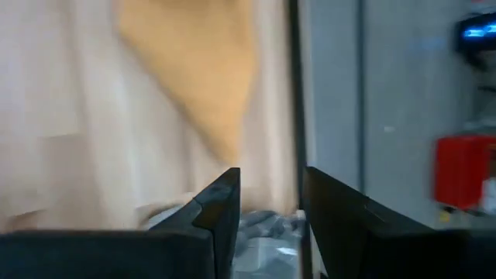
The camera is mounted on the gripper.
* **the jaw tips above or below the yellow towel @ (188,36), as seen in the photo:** Below.
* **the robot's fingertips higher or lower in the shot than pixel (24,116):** Lower.
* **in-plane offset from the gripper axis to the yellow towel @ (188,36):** 9 cm to the left and 7 cm up.
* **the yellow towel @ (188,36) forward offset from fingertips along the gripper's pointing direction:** 28 cm.
